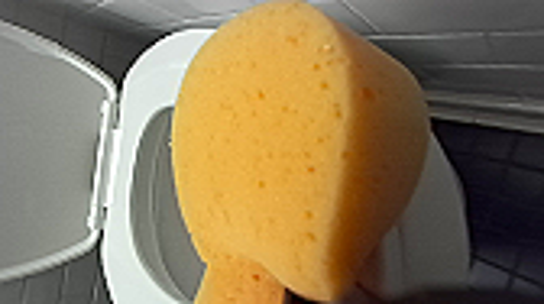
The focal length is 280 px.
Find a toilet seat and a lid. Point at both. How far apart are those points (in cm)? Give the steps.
Toilet seat: at (150, 263), depth: about 37.7 cm
Lid: at (56, 92), depth: about 42.4 cm
Difference in the image plane: about 28.9 cm
Depth difference = 42.4 - 37.7 = 4.7 cm
Total distance = sqrt(difference in the image plane^2 + depth difference^2) = sqrt(28.9^2 + 4.7^2) = 29.3 cm
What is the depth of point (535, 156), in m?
0.42
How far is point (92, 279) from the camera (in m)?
0.78
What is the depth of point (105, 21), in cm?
53.7
